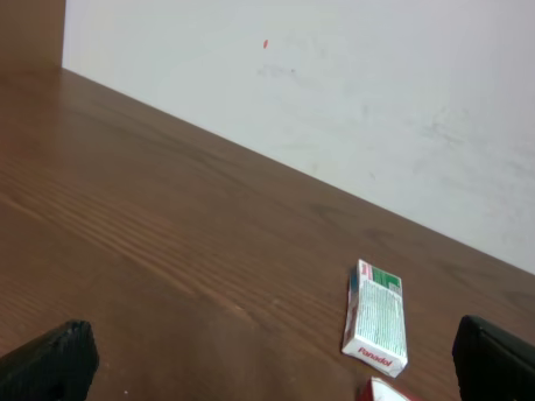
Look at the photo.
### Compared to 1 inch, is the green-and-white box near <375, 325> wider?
Yes

